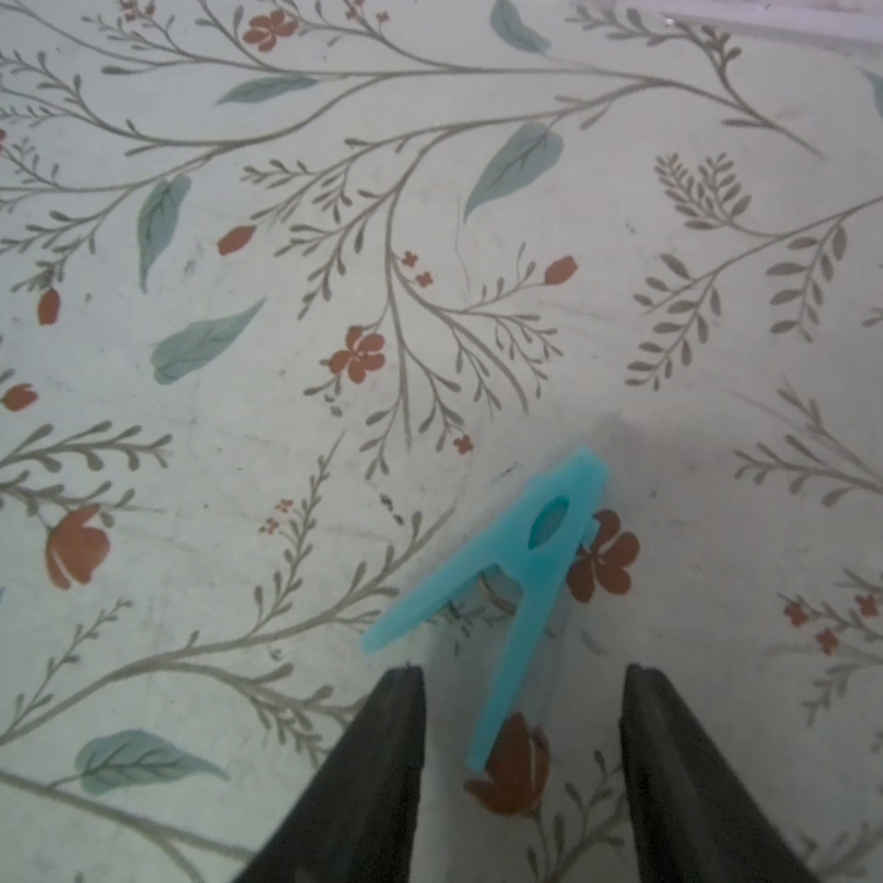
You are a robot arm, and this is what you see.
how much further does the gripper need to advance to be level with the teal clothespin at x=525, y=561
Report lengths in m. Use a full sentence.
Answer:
The along-axis distance from the fingertips to the teal clothespin at x=525, y=561 works out to 0.014 meters.
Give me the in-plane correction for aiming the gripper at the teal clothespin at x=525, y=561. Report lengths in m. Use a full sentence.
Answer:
For the TCP to aim directly at the teal clothespin at x=525, y=561, the required in-plane correction is 0.000 meters to the right and 0.019 meters up.
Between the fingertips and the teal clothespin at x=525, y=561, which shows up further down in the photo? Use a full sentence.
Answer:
The fingertips are further down in the photo.
